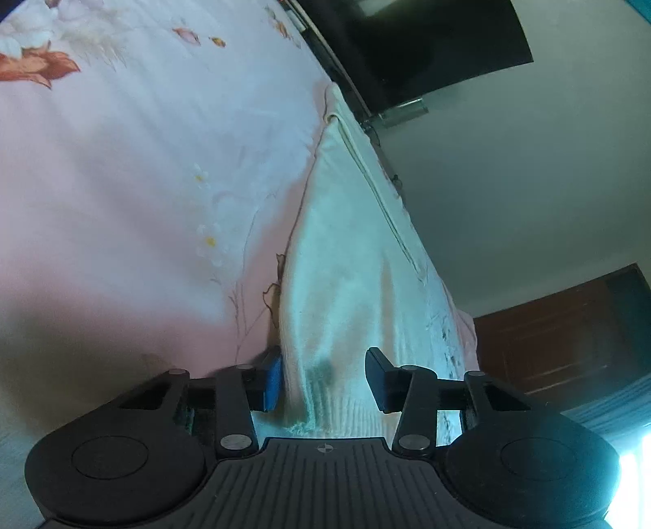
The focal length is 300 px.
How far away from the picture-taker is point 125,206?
0.110 metres

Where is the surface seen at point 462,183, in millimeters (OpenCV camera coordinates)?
(673, -483, 1351)

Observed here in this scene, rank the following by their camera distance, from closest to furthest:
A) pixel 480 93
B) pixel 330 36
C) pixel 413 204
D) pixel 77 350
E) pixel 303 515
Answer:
pixel 303 515
pixel 77 350
pixel 330 36
pixel 480 93
pixel 413 204

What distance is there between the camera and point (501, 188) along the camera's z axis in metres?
1.343

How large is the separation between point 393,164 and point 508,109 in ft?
2.075

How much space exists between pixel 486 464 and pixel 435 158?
1450 millimetres

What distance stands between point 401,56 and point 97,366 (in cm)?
107.7

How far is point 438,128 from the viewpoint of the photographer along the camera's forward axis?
45.99 inches

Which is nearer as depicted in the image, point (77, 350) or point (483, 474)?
point (483, 474)

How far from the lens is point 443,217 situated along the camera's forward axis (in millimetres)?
1507

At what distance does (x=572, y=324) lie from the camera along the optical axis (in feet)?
4.892

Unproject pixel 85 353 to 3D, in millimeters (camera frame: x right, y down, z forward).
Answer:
(-85, 25, 82)

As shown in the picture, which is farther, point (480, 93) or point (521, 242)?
point (521, 242)

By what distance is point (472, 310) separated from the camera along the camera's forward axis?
1974 mm

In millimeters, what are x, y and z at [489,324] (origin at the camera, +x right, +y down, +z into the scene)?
(1119, 296, 1870)

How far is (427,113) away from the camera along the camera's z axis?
3.686ft

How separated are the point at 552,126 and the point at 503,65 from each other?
0.588m

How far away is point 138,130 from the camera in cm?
11.9

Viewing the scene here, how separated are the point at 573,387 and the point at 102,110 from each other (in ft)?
6.981

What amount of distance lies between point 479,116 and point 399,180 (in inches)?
19.48

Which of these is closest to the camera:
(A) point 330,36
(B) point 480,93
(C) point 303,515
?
(C) point 303,515

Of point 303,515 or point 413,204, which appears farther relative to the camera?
point 413,204

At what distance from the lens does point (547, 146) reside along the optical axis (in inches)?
44.11
